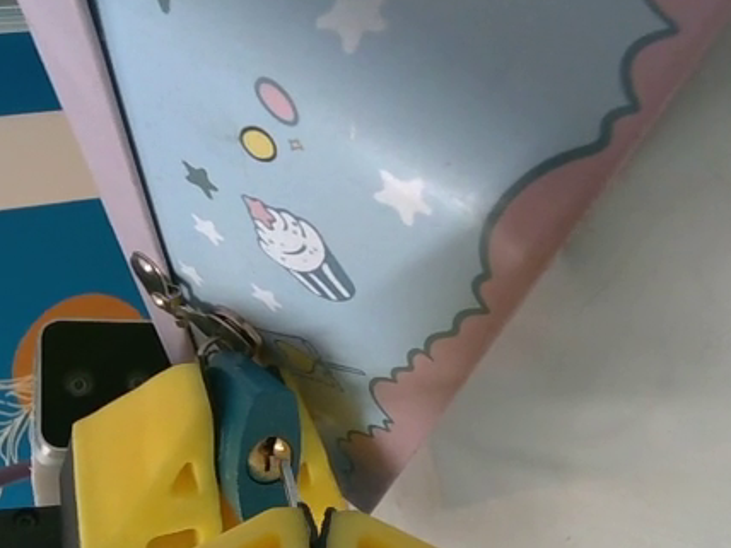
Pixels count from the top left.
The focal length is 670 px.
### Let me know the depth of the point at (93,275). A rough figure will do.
Somewhere near 72 cm.

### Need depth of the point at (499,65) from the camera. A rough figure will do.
I'd say 7 cm.

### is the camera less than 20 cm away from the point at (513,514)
no

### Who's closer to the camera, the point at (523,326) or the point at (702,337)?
The closer one is the point at (702,337).

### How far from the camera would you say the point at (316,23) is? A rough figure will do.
Approximately 7 cm.

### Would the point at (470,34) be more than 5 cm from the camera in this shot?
yes

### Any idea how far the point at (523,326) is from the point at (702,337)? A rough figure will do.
Just about 10 cm.

